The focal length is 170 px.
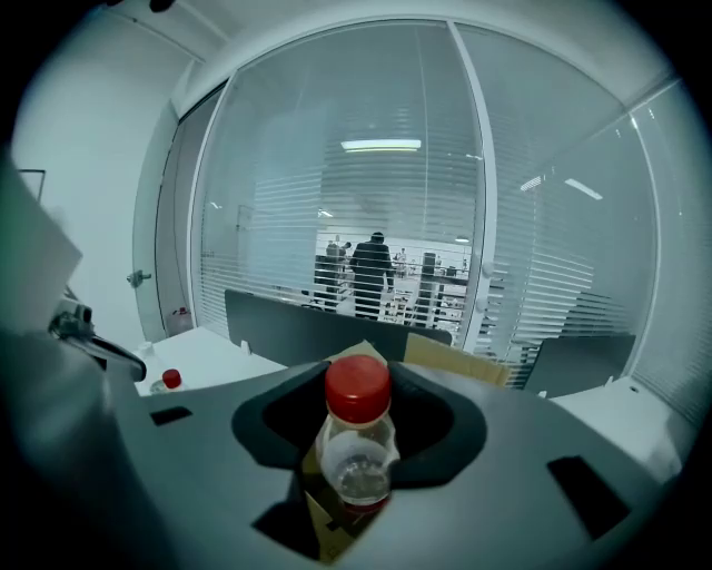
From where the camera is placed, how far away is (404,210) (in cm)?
44.1

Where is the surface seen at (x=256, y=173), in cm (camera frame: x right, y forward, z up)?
(-40.9, 54.7, 42.9)

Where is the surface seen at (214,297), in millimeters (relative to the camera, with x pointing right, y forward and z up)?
(-724, 689, -93)

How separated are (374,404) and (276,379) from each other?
0.161 feet

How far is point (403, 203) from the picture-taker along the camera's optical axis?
438mm

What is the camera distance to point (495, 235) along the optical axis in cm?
34.6

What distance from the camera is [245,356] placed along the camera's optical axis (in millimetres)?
547

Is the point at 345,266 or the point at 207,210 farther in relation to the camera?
the point at 207,210

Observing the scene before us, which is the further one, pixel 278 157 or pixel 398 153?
pixel 278 157

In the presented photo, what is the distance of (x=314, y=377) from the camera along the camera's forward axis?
0.246 feet

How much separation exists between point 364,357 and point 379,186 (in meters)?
0.48

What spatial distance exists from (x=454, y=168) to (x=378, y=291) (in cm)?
41.8

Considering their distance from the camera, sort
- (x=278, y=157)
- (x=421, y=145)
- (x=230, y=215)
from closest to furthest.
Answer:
(x=421, y=145)
(x=278, y=157)
(x=230, y=215)

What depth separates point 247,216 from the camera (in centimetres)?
58.9

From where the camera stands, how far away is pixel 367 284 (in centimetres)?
50.1

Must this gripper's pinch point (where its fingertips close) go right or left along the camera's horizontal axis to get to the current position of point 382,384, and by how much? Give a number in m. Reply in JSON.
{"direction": "right", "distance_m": 0.020}

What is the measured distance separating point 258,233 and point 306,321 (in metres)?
0.40

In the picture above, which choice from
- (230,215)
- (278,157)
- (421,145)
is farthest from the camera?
(230,215)

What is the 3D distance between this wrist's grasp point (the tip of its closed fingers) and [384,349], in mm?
365

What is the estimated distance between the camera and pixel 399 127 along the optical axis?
0.40 meters

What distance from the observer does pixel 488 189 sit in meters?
0.33

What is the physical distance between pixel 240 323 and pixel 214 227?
0.49 m

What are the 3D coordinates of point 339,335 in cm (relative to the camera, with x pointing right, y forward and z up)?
(-5.1, 46.3, -16.1)

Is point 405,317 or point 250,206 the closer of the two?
point 405,317

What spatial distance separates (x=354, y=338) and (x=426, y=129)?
2.145ft

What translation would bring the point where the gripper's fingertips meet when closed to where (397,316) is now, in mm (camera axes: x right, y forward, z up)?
(126, 377, -58)

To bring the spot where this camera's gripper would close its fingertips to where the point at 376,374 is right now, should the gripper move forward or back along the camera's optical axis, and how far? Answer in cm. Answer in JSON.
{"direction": "back", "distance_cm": 2.3}
